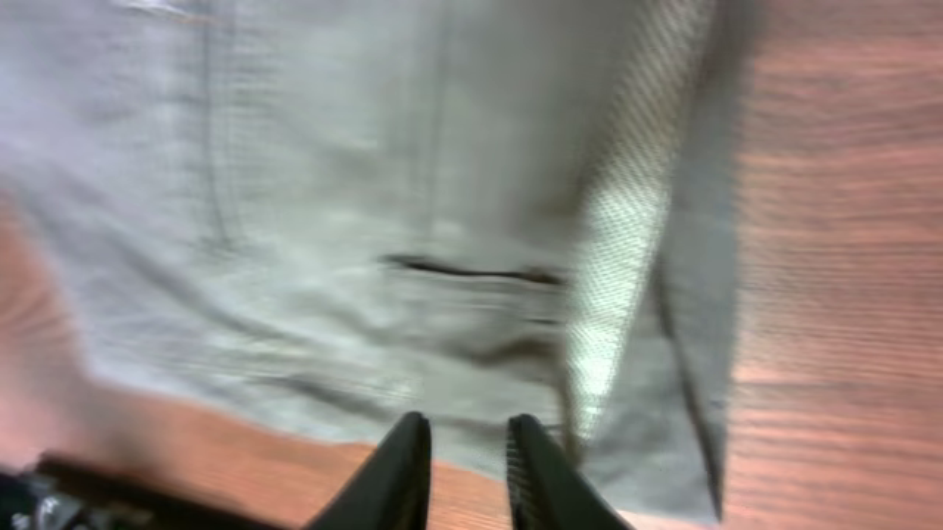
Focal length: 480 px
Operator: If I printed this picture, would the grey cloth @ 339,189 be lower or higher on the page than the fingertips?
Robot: higher
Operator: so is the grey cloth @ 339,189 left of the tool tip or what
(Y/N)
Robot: Y
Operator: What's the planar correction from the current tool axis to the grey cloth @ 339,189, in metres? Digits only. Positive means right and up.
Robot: (-0.046, 0.024)
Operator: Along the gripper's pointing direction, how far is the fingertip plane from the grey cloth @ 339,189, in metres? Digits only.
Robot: 0.094
